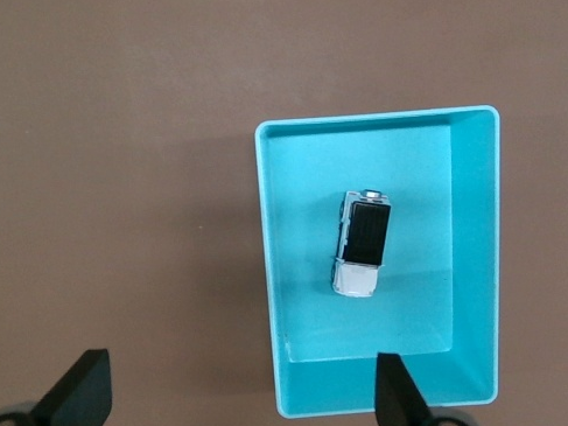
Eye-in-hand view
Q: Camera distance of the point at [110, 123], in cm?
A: 53.4 cm.
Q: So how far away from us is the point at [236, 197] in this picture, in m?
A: Around 0.553 m.
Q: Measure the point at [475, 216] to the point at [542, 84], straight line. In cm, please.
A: Straight line: 18.8 cm.
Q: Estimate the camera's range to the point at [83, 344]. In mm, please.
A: Estimated at 582 mm.
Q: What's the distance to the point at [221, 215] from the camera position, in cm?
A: The point at [221, 215] sits about 55.6 cm away.
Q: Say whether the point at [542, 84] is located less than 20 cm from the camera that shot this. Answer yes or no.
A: no
